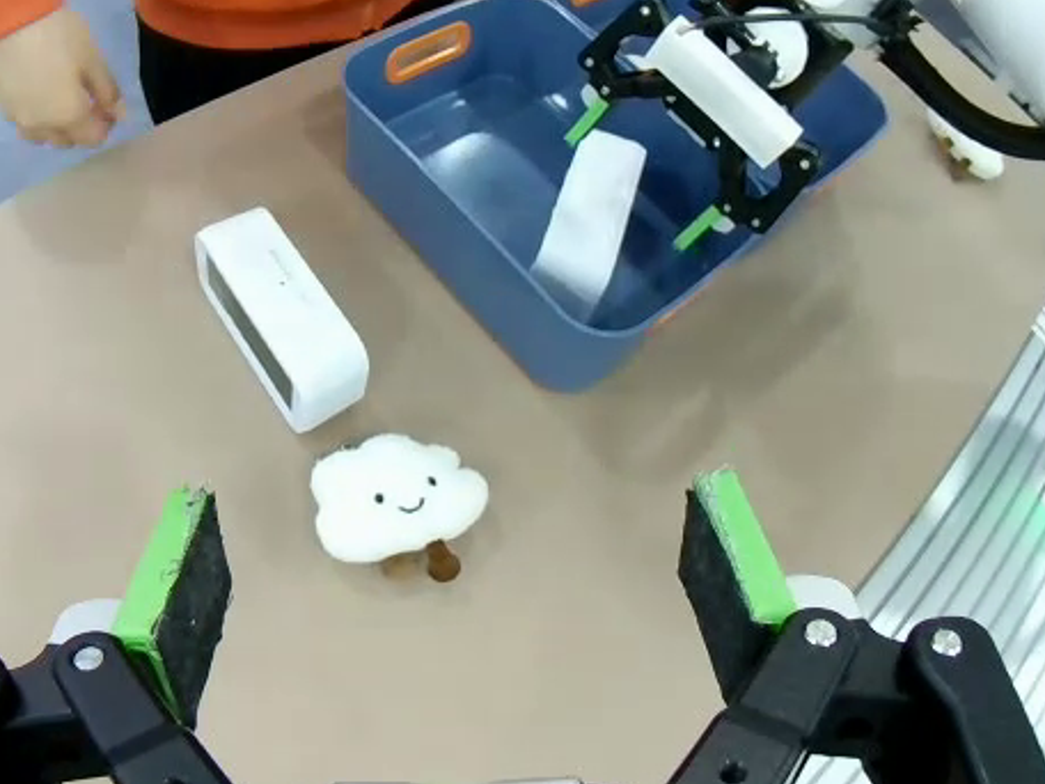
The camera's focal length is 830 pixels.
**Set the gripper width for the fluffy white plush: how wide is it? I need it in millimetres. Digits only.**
68

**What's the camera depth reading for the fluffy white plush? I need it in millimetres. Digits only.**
450

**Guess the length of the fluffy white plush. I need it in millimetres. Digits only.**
96

